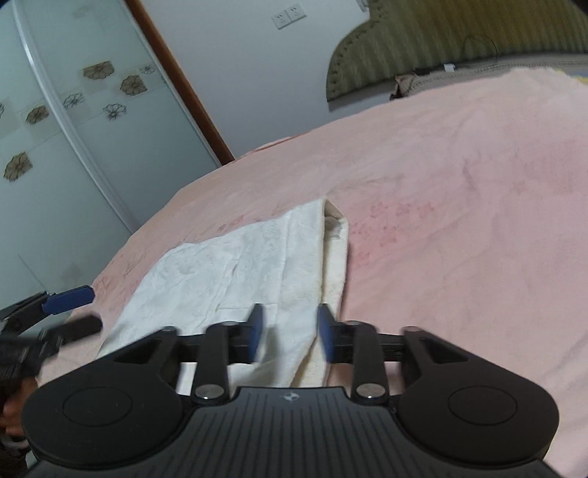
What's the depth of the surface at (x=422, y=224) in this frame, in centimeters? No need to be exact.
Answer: approx. 22 cm
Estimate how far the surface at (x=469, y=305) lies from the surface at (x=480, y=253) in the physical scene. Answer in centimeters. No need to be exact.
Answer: approx. 5 cm
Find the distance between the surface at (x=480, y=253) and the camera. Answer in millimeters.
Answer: approx. 164 mm
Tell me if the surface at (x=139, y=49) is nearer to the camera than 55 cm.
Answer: no
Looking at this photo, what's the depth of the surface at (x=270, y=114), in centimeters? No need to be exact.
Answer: approx. 146 cm
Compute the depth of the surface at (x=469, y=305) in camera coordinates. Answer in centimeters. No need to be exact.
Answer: approx. 14 cm
